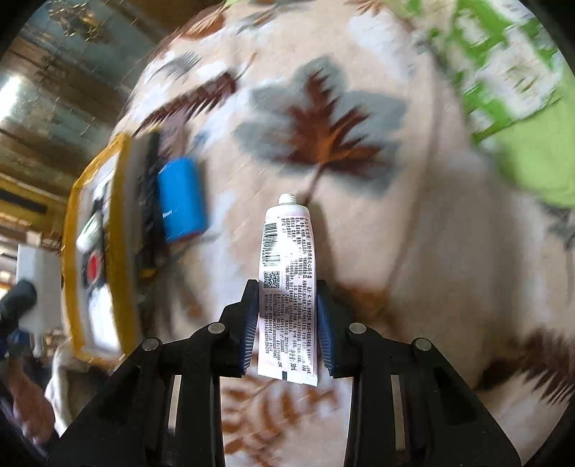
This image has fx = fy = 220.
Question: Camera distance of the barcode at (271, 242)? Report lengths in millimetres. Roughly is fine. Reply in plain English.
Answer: The barcode at (271, 242) has a depth from the camera of 121 mm.

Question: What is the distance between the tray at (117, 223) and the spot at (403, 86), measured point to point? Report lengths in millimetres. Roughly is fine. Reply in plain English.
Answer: The real-world distance between the tray at (117, 223) and the spot at (403, 86) is approximately 294 mm.

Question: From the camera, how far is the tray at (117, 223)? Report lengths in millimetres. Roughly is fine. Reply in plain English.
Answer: The range from the camera to the tray at (117, 223) is 189 mm.

